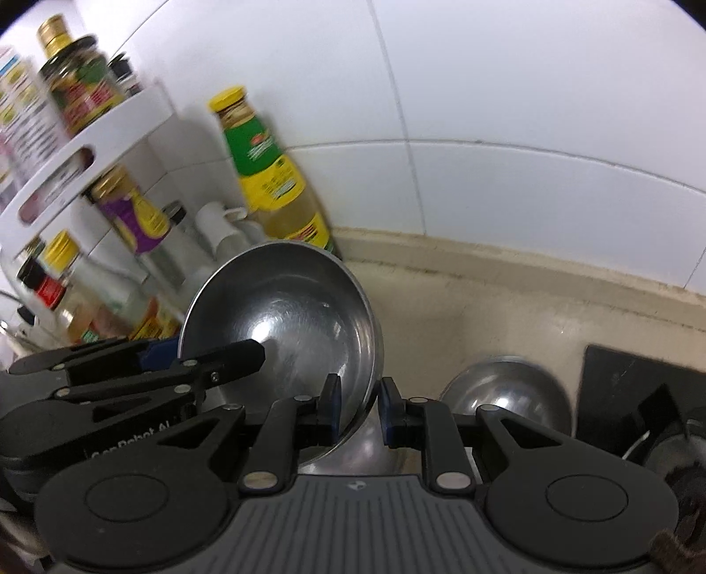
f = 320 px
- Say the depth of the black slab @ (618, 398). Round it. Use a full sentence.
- The black slab @ (618, 398) has a depth from the camera of 9 inches.
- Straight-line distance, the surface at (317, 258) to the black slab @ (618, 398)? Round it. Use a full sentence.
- A straight line from the surface at (317, 258) to the black slab @ (618, 398) would be 12 inches long.
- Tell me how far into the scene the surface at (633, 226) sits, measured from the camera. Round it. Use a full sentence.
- From the viewpoint of this photo, the surface at (633, 226) is 9 inches away.
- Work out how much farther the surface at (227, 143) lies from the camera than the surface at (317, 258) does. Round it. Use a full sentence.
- From the camera, the surface at (227, 143) is more distant than the surface at (317, 258) by 5 inches.
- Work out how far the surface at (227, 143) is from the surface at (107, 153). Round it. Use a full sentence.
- The surface at (107, 153) lies at a distance from the surface at (227, 143) of about 5 inches.
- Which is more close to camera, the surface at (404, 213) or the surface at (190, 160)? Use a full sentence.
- Of the surface at (404, 213) and the surface at (190, 160), nearest the camera position is the surface at (404, 213).
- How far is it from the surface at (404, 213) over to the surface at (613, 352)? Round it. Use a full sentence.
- The 3D distance between the surface at (404, 213) and the surface at (613, 352) comes to 11 inches.
